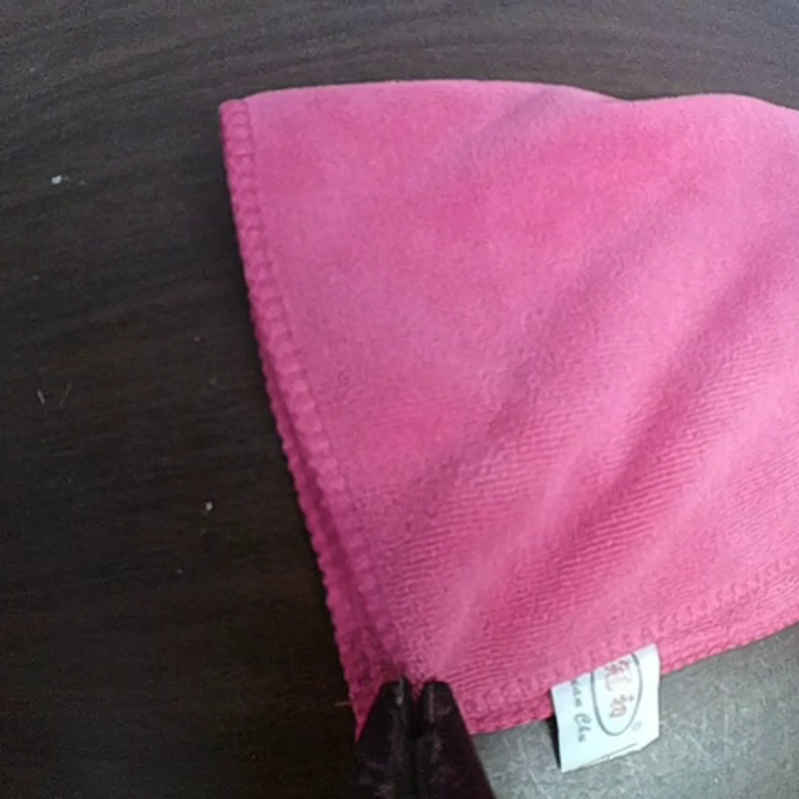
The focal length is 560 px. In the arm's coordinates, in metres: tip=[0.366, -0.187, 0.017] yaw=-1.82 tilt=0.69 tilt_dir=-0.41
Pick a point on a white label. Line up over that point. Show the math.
White label: at (606, 708)
Where the gripper would land: (409, 697)
Offset right in the image ≈ 0.041 m
Offset up in the image ≈ -0.005 m
Image right, in the arm's axes = (cos(yaw), sin(yaw)) = (cos(-1.82), sin(-1.82)) = (-0.247, -0.969)
Image up, in the arm's axes = (-sin(yaw), cos(yaw)) = (0.969, -0.247)
Move = offset right * image right + offset up * image up = 0.041 * (-0.247, -0.969) + (-0.005) * (0.969, -0.247) = (-0.015, -0.038) m
Goal = tip + move = (0.366, -0.187) + (-0.015, -0.038) = (0.351, -0.225) m
Distance to move = sqrt((-0.015)^2 + (-0.038)^2) = 0.041 m
Lined up to begin with (within 0.02 m)? 0.041 >= 0.02, so no
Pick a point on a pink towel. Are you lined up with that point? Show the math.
Pink towel: at (578, 367)
Where the gripper would land: (409, 697)
Offset right in the image ≈ 0.033 m
Offset up in the image ≈ 0.066 m
Image right, in the arm's axes = (cos(yaw), sin(yaw)) = (cos(-1.82), sin(-1.82)) = (-0.247, -0.969)
Image up, in the arm's axes = (-sin(yaw), cos(yaw)) = (0.969, -0.247)
Move = offset right * image right + offset up * image up = 0.033 * (-0.247, -0.969) + 0.066 * (0.969, -0.247) = (0.056, -0.048) m
Goal = tip + move = (0.366, -0.187) + (0.056, -0.048) = (0.422, -0.235) m
Distance to move = sqrt(0.056^2 + (-0.048)^2) = 0.074 m
Lined up (within 0.02 m)? 0.074 >= 0.02, so no
